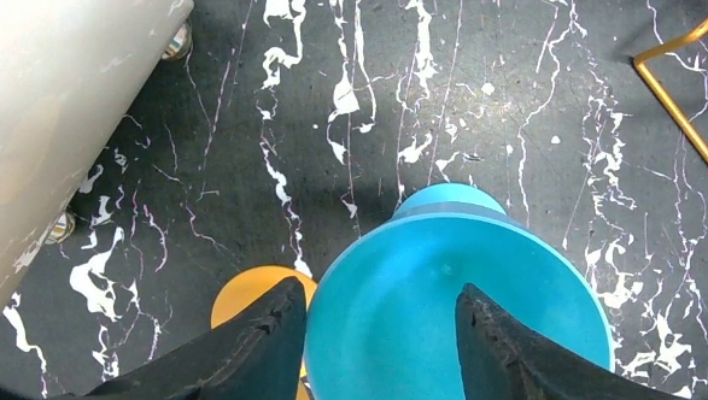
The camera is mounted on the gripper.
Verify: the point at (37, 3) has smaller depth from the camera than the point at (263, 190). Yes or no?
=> yes
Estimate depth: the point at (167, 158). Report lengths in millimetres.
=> 308
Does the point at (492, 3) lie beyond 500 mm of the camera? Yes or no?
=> no
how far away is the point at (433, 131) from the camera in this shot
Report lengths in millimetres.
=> 296
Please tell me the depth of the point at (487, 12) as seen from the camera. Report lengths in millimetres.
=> 286
